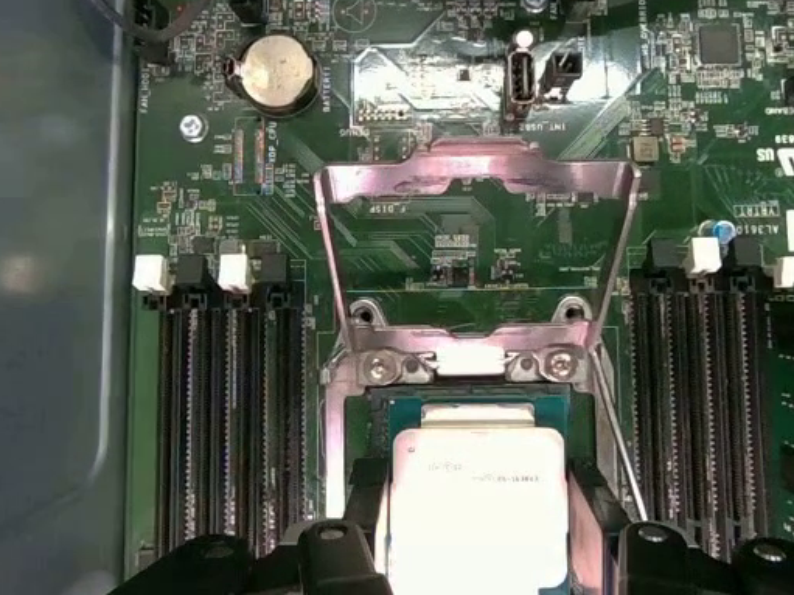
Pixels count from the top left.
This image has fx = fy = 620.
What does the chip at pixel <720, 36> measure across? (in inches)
About 0.5 inches
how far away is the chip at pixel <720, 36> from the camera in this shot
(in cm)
About 17.2 centimeters
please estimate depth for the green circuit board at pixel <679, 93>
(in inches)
About 6.7 inches
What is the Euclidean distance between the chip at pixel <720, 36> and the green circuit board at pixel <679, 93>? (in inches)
About 0.8 inches
